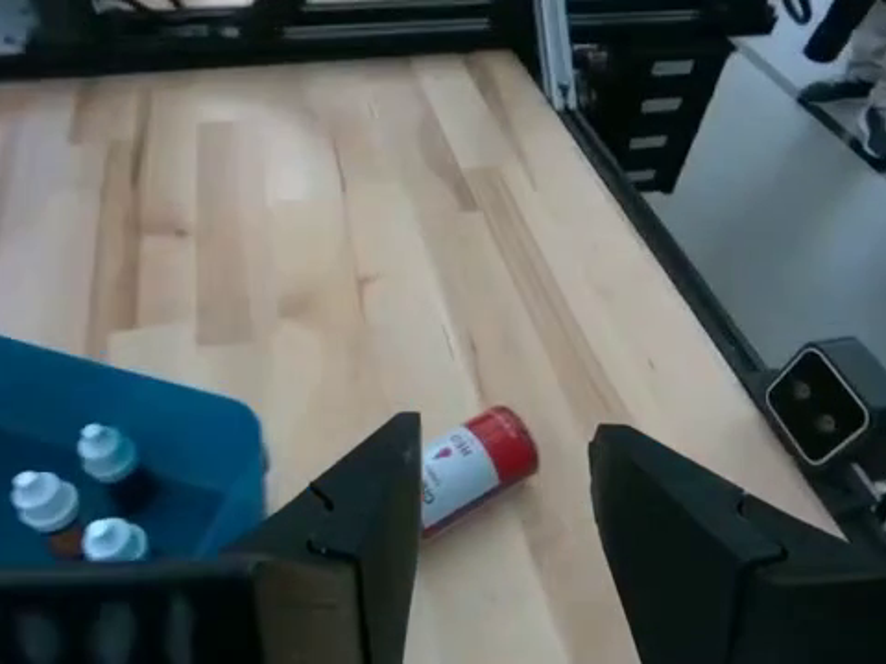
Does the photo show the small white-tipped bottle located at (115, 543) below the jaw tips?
Yes.
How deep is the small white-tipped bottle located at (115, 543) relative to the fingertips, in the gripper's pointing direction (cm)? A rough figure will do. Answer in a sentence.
Looking down the gripper's axis, the fingertips are behind the small white-tipped bottle located at (115, 543) by 7 centimetres.
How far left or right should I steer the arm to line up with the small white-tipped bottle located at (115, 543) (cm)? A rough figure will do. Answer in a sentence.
The side offset from the fingertips to the small white-tipped bottle located at (115, 543) works out to 13 centimetres to the left.
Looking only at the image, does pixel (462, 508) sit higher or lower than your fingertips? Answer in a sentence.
In the image, pixel (462, 508) appears lower than the fingertips.
